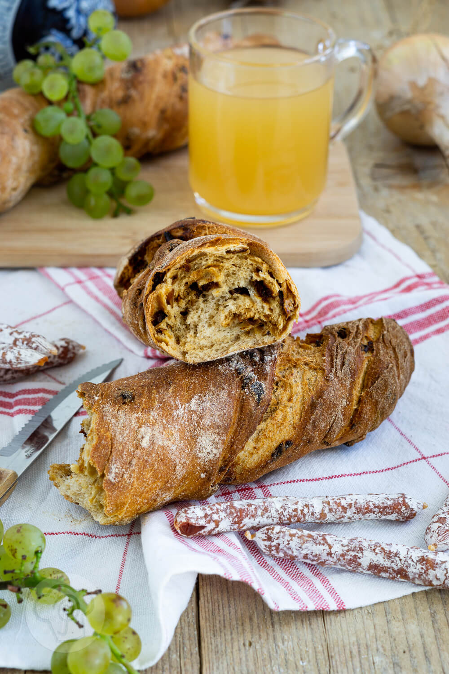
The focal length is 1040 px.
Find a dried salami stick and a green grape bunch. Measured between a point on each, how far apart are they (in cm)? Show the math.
Dried salami stick: at (293, 512), depth ≈ 49.3 cm
Green grape bunch: at (83, 129), depth ≈ 67.2 cm
Difference in the image plane ≈ 25.0 cm
Depth difference = 67.2 - 49.3 = 17.9 cm
Straight-line distance = √(difference in the image plane² + depth difference²) = √(25.0² + 17.9²) = 30.7 cm
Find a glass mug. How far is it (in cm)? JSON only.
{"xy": [265, 113], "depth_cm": 63.1}
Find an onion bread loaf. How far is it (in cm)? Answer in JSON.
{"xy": [231, 418], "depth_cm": 50.6}
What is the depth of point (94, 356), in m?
0.61
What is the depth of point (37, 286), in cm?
66.5
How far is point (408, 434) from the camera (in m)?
0.56
